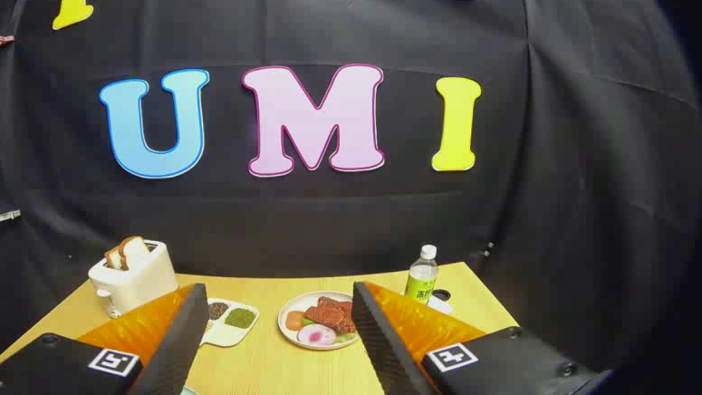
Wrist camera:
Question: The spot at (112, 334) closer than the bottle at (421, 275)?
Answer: Yes.

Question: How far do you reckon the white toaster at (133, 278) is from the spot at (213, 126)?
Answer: 47.6 centimeters.

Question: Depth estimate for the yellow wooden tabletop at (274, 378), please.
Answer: 44.0 centimeters.

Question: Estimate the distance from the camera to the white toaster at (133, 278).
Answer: 48.8 centimeters.

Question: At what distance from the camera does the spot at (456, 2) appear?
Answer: 69.4 centimeters.

